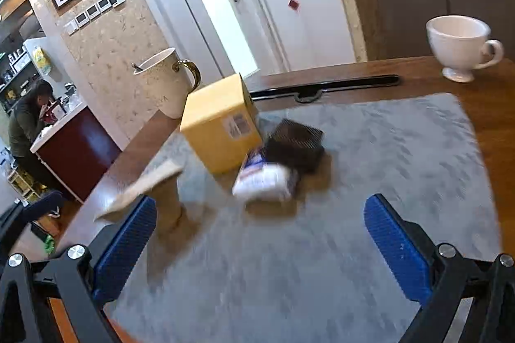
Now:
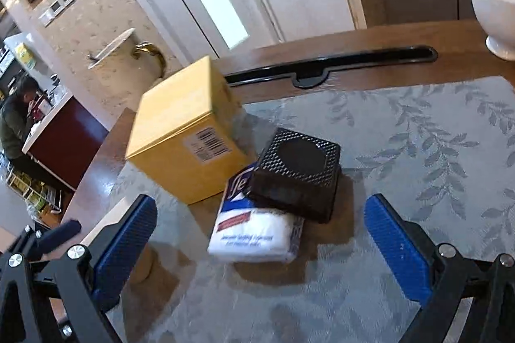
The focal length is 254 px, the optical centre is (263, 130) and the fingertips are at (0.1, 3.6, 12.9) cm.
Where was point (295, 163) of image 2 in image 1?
[293, 137]
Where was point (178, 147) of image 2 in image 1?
[218, 125]
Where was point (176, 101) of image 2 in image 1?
[218, 97]
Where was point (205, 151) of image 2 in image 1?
[236, 130]
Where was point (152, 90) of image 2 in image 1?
[196, 92]
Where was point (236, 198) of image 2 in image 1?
[253, 160]
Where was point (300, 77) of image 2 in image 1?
[300, 96]
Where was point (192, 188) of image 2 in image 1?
[220, 159]
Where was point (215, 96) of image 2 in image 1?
[245, 96]
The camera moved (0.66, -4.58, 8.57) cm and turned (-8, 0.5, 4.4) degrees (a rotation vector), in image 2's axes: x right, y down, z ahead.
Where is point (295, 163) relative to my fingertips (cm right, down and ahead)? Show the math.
In image 1: (293, 137)
Lens distortion: small
Corrected for the turn = (293, 137) rotated by (8, -0.5, -4.4) degrees = (290, 99)
Disparity in y = 99 - 163 = -64 px
Pixels from centre = 99 - 130 = -31 px
Depth = (focal length * move down - pixels from centre * move ahead) / disparity = (254 * (-4.58) - (-31) * 8.57) / (-64) = (-1163.32 - (-265.67)) / (-64) = -897.65 / (-64) = 14.0 cm
Right of the camera = (x - centre x) * depth / focal length = (295 - 263) * 14.0 / 254 = 1.8 cm
Down from the camera = (y - centre y) * depth / focal length = (163 - 130) * 14.0 / 254 = 1.8 cm
Offset = (right, down, depth) - fingertips = (1.8, 1.8, 14.0) - (0.1, 3.6, 12.9) = (1.7, -1.8, 1.1) cm
Between the fingers? maybe
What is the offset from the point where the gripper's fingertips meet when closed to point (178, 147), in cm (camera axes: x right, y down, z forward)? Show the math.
In image 1: (218, 125)
Lens distortion: small
Corrected for the turn = (218, 125) rotated by (8, -0.5, -4.4) degrees = (214, 93)
Disparity in y = 93 - 147 = -54 px
Pixels from centre = 93 - 130 = -37 px
Depth = (focal length * move down - pixels from centre * move ahead) / disparity = (254 * (-4.58) - (-37) * 8.57) / (-54) = (-1163.32 - (-317.09)) / (-54) = -846.23 / (-54) = 15.7 cm
Right of the camera ≈ -5.5 cm
Down from the camera ≈ 1.1 cm
Offset = (right, down, depth) - fingertips = (-5.5, 1.1, 15.7) - (0.1, 3.6, 12.9) = (-5.6, -2.5, 2.8) cm
Between the fingers? no
